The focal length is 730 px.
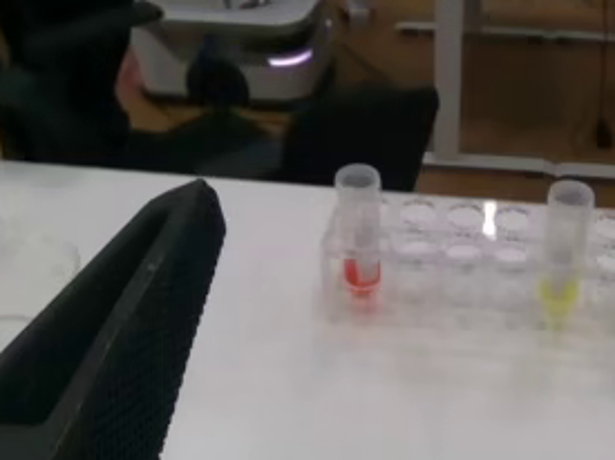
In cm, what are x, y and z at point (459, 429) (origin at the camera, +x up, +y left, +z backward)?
(-13.2, -10.1, -46.9)

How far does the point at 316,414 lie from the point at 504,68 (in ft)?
7.188

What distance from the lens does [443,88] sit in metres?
1.834

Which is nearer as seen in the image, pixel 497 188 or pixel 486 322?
pixel 486 322

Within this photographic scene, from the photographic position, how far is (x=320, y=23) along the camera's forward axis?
2394 millimetres

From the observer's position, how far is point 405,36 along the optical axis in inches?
108.77

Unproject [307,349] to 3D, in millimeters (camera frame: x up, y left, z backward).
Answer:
(-88, -2, -545)

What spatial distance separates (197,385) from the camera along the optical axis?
532mm

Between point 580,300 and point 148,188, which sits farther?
point 148,188

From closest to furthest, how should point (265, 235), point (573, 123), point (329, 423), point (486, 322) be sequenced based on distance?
point (329, 423) < point (486, 322) < point (265, 235) < point (573, 123)

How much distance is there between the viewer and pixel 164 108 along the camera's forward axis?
2.415 m

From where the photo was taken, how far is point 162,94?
7.990 feet

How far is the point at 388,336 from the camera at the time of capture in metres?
0.547

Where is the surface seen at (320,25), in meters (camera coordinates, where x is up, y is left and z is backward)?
(0.662, -0.054, -2.392)

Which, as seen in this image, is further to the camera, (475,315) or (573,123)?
(573,123)

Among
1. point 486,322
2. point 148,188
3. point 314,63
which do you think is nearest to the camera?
point 486,322

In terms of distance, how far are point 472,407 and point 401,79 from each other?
6.890ft

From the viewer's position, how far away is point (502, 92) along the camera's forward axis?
2318mm

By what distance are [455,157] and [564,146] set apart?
36.1cm

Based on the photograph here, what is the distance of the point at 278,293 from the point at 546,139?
1675mm

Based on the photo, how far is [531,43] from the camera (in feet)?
8.506

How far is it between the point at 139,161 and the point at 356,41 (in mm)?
1625

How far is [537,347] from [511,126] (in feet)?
5.713
